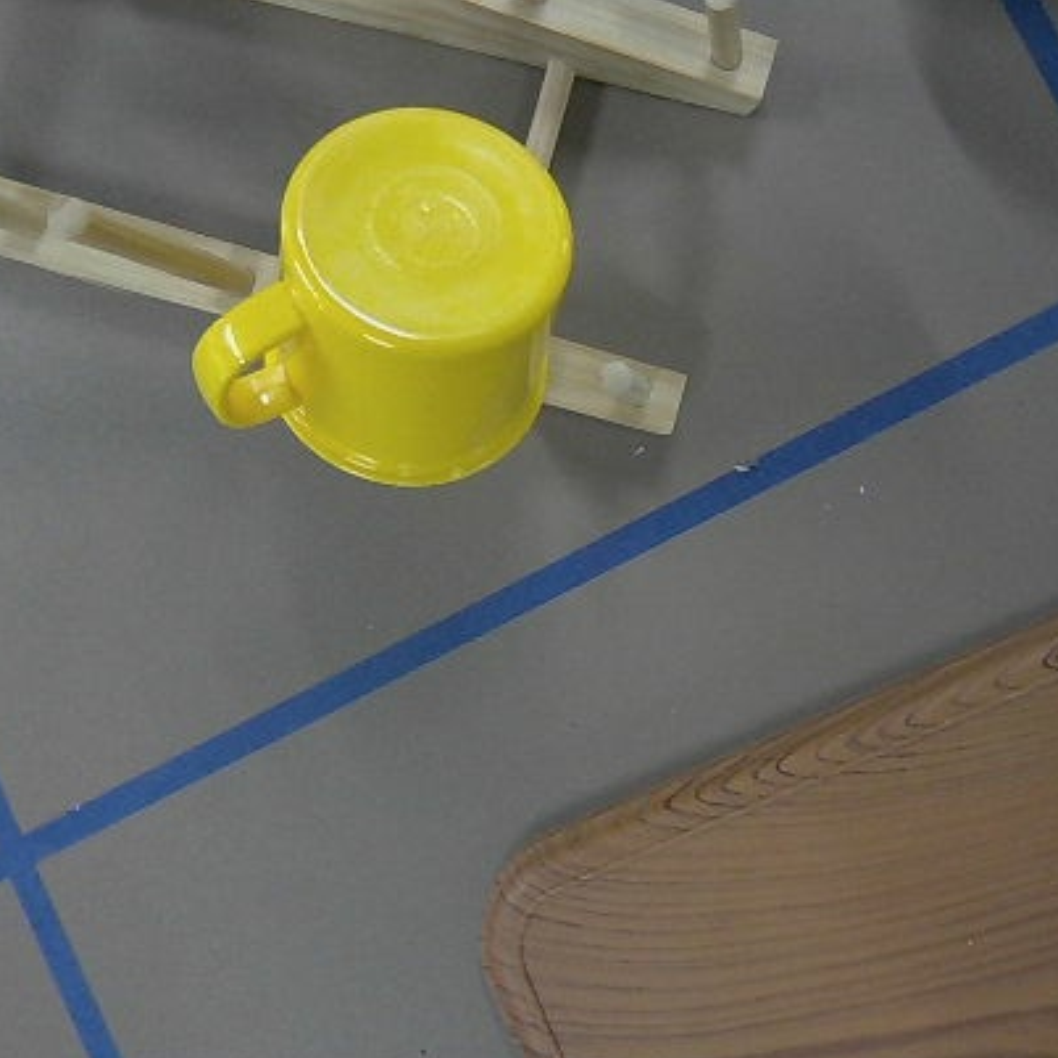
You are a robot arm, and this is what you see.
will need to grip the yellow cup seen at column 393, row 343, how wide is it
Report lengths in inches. roughly 2.5 in
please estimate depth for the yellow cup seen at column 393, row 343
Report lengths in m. roughly 0.264 m
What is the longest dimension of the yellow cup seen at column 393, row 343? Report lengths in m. roughly 0.094 m
